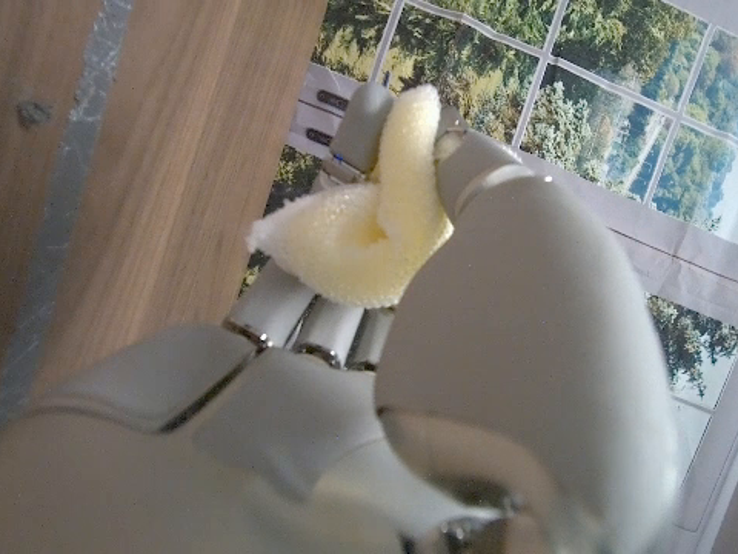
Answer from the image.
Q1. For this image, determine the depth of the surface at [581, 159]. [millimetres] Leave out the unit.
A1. 424

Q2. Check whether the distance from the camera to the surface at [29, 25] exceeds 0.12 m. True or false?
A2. true

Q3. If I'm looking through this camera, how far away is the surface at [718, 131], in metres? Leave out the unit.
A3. 0.403

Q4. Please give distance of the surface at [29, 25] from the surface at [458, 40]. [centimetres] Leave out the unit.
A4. 40.9

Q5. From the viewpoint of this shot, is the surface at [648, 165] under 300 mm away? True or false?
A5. false

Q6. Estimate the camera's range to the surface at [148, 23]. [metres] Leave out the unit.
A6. 0.223

